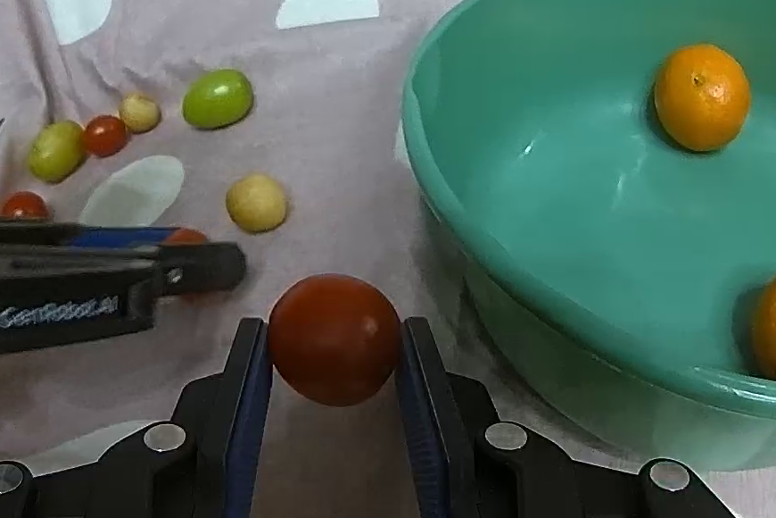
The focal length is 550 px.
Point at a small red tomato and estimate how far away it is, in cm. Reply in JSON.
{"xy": [334, 335], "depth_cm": 10.5}
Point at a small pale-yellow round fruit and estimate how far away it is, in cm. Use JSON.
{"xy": [255, 202], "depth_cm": 23.3}
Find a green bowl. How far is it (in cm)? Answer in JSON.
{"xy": [622, 254], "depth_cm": 18.3}
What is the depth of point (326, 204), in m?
0.232
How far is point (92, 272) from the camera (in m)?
0.119
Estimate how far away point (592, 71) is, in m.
0.225
